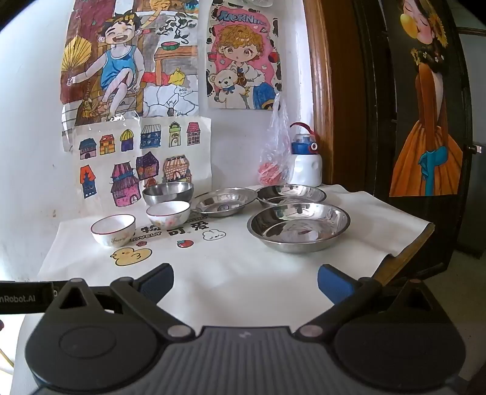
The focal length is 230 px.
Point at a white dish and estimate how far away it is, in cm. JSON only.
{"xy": [178, 215], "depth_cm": 43.1}
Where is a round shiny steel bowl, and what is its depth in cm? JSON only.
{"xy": [294, 227], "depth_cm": 44.1}
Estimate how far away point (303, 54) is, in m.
0.634
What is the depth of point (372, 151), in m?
0.765
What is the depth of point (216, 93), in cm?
57.4
